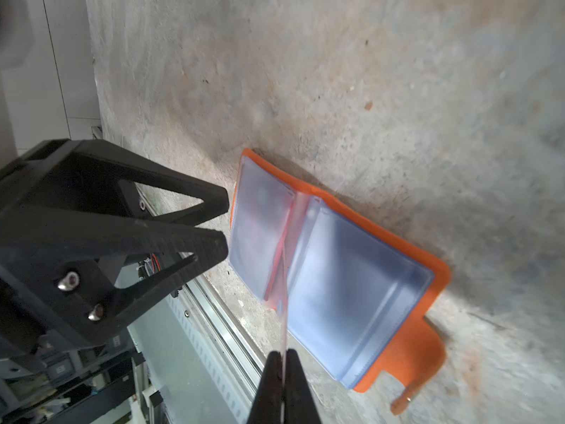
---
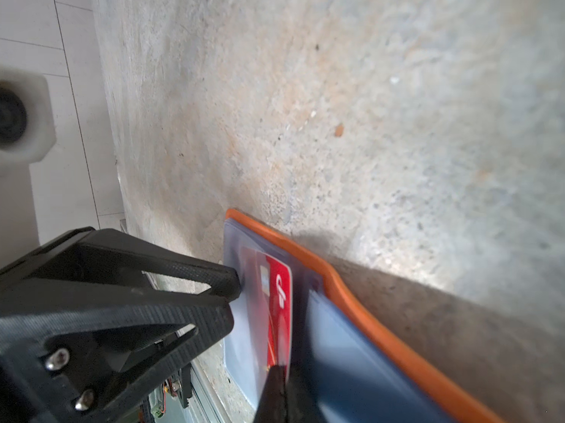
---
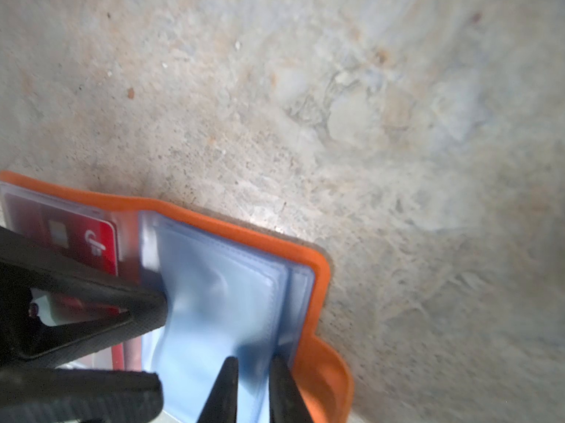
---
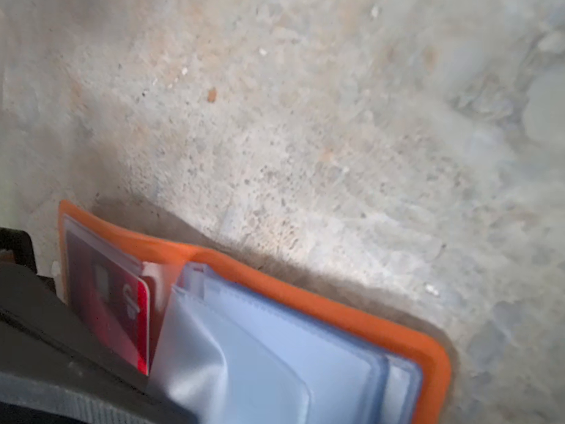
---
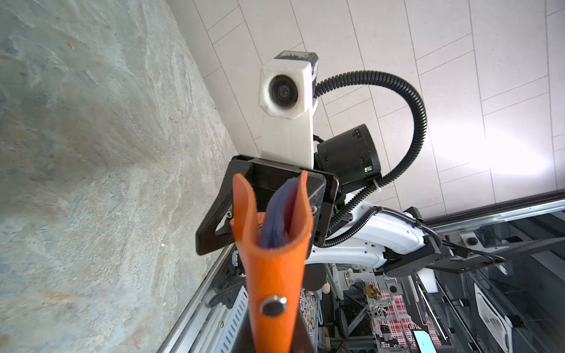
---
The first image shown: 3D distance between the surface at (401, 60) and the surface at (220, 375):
34 cm
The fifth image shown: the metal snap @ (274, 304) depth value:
5 cm
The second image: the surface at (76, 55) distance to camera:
46 cm
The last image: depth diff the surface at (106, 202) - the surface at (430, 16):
-22 cm
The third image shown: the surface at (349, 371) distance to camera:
9 cm
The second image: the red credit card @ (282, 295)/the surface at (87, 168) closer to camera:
The red credit card @ (282, 295)
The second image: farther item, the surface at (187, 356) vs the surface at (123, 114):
The surface at (123, 114)
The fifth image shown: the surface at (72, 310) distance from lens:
21 cm
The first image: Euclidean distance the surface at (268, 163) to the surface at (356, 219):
7 cm
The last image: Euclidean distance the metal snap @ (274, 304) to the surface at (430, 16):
73 cm
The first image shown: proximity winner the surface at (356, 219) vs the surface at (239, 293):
The surface at (356, 219)
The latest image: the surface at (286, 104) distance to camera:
14 cm
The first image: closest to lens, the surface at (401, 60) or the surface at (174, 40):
The surface at (401, 60)
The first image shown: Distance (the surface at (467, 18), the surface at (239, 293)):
23 cm
